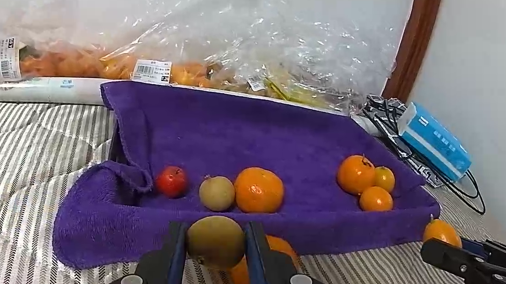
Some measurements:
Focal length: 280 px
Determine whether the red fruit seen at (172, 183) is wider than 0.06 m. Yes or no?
No
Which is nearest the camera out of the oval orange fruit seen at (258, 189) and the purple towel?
purple towel
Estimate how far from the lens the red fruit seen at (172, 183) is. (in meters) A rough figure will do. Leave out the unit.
0.21
